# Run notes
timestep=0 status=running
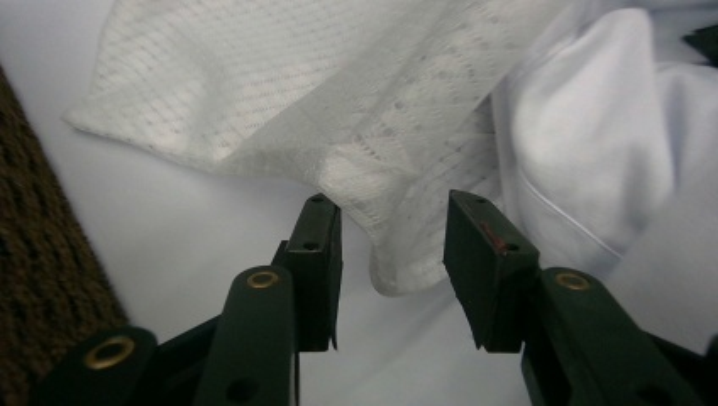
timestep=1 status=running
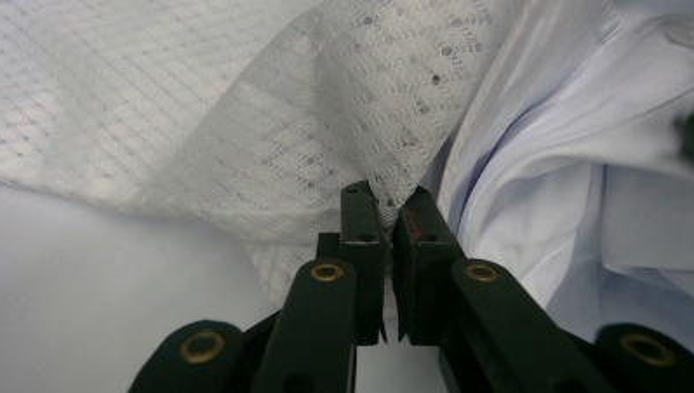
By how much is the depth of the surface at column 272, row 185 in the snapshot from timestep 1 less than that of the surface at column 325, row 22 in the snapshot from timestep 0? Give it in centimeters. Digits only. 8.3
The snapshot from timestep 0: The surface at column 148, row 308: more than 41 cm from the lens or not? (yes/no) No
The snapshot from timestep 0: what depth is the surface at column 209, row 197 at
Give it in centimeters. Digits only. 18.2
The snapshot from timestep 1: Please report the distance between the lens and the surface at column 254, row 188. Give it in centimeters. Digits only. 11.6
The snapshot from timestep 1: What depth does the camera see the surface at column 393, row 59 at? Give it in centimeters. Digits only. 8.8
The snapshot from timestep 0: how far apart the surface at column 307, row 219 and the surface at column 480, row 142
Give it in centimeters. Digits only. 11.2
